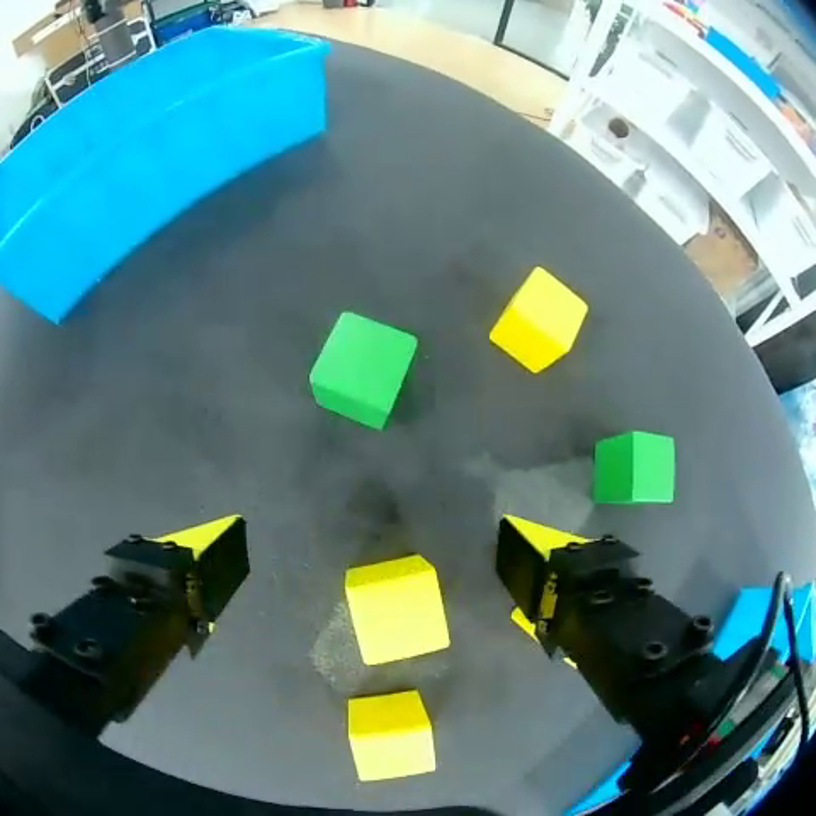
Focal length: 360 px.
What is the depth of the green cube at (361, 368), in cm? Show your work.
Actual size ≈ 2.9 cm
Edge pixels: (320, 351), (401, 386)
Apparent size = sqrt((401 - 320)^2 + (386 - 351)^2) = 88 px
Distance from the camera = focal length * actual size / apparent size = 360 * 2.9 / 88 = 11.9 cm
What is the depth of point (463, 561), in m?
0.128
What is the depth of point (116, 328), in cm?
14.5
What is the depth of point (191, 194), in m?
0.161
